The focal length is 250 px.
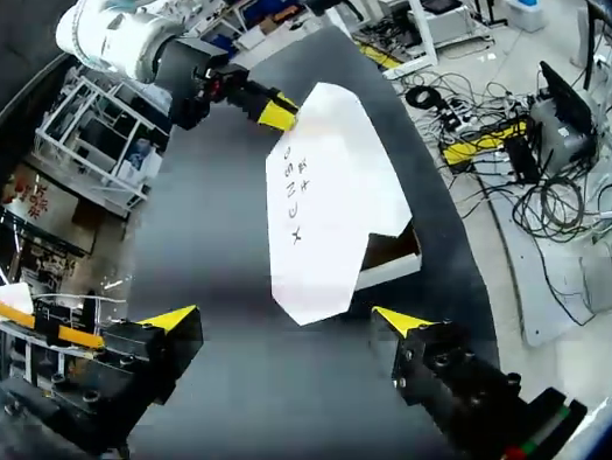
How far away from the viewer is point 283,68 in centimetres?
51.3

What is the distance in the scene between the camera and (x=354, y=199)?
0.520 ft

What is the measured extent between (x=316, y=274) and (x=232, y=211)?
250 millimetres

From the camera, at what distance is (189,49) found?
19.8 cm

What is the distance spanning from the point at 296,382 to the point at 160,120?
4.224 meters

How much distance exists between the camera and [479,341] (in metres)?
0.162

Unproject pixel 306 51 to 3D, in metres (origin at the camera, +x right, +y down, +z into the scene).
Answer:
(0.009, -0.443, 0.500)

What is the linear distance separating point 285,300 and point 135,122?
12.840 ft

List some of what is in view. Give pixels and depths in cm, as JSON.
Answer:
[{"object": "box", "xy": [406, 269], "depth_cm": 20.2}]

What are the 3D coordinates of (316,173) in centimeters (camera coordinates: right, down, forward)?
(0.9, -4.8, 20.6)

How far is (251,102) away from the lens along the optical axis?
0.230 meters

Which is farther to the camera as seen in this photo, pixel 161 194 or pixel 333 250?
pixel 161 194

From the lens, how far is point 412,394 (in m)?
0.068

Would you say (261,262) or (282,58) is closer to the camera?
(261,262)

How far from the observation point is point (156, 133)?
290.3 centimetres

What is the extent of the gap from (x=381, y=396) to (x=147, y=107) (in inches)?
171.03

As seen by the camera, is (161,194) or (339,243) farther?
(161,194)

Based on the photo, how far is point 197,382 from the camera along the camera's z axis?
288 mm
